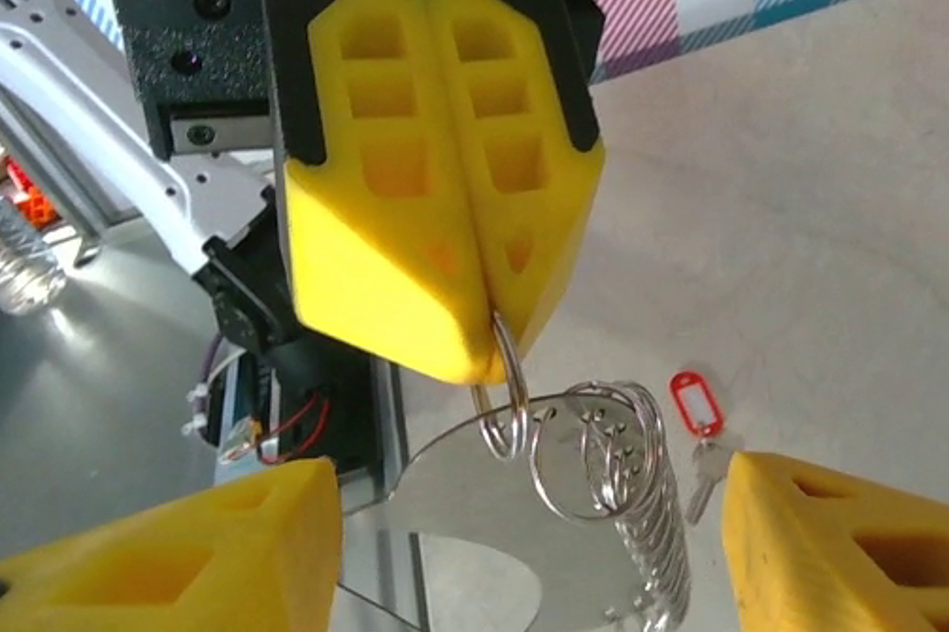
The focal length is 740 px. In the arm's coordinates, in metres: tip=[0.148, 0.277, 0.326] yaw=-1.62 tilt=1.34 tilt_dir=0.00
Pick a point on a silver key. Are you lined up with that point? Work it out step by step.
Silver key: pixel (712, 457)
Spot straight below the gripper: below the picture
Offset right in the picture ≈ 0.048 m
Offset up in the picture ≈ 0.191 m
Picture right, in the arm's axes = (cos(yaw), sin(yaw)) = (cos(-1.62), sin(-1.62)) = (-0.049, -0.999)
Picture up, in the arm's axes = (-sin(yaw), cos(yaw)) = (0.999, -0.049)
Move = offset right × picture right + offset up × picture up = 0.048 × (-0.049, -0.999) + 0.191 × (0.999, -0.049) = (0.188, -0.057) m
Goal = tip + move = (0.148, 0.277) + (0.188, -0.057) = (0.336, 0.220) m
Distance to move = √(0.188² + (-0.057)²) = 0.196 m
Lined up (within 0.02 m)? 0.196 ≥ 0.02, so no
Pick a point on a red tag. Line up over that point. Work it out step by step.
Red tag: pixel (700, 410)
Spot straight below the gripper: below the picture
Offset right in the picture ≈ 0.046 m
Offset up in the picture ≈ 0.222 m
Picture right, in the arm's axes = (cos(yaw), sin(yaw)) = (cos(-1.62), sin(-1.62)) = (-0.049, -0.999)
Picture up, in the arm's axes = (-sin(yaw), cos(yaw)) = (0.999, -0.049)
Move = offset right × picture right + offset up × picture up = 0.046 × (-0.049, -0.999) + 0.222 × (0.999, -0.049) = (0.220, -0.057) m
Goal = tip + move = (0.148, 0.277) + (0.220, -0.057) = (0.368, 0.220) m
Distance to move = √(0.220² + (-0.057)²) = 0.227 m
Lined up already (within 0.02 m)? 0.227 ≥ 0.02, so no
